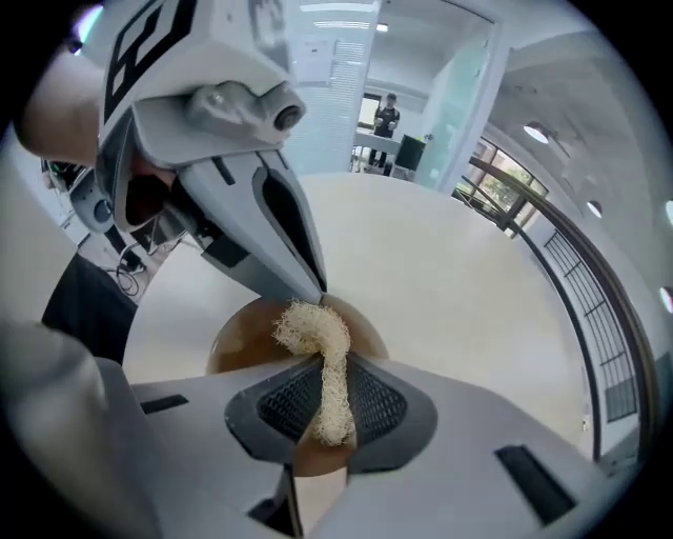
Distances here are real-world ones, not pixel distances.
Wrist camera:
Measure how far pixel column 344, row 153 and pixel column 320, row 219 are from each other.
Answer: About 1336 millimeters apart.
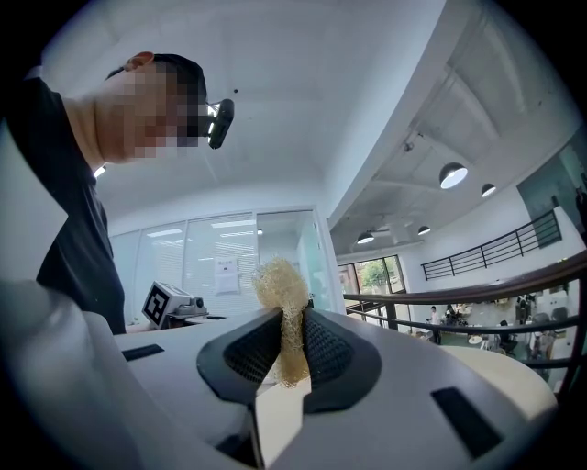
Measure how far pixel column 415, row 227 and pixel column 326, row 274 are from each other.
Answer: About 4510 millimeters apart.
